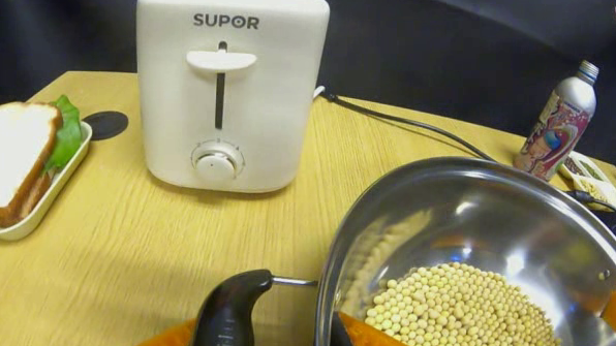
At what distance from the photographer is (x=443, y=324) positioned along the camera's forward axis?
171 millimetres

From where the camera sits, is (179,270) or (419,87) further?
(419,87)

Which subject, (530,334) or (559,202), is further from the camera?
(559,202)

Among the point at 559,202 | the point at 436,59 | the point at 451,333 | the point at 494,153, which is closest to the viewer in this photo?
the point at 451,333

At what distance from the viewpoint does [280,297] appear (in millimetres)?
174

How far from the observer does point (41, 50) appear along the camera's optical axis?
0.349m

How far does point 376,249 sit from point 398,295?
0.124ft

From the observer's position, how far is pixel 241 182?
0.705ft

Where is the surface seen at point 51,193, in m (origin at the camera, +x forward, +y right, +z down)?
(0.171, -0.170, 0.014)

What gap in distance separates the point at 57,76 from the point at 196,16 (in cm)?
41.7

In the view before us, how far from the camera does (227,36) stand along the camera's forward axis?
0.505 ft

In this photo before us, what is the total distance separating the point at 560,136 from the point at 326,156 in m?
0.285

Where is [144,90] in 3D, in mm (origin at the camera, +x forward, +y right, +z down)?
(176, -98, -58)

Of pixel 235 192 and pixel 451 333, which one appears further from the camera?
pixel 235 192

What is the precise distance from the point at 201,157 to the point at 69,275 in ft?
0.378

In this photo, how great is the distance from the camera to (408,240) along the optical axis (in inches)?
7.85

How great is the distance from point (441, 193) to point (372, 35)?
0.360 meters

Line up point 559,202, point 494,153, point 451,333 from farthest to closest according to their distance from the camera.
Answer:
1. point 494,153
2. point 559,202
3. point 451,333

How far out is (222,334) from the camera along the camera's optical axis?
96 millimetres

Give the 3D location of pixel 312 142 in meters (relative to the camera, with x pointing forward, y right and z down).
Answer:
(0.310, 0.005, -0.033)

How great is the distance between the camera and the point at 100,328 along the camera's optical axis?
0.128 meters

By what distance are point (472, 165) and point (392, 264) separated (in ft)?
0.299

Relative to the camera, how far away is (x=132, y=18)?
37.2 centimetres
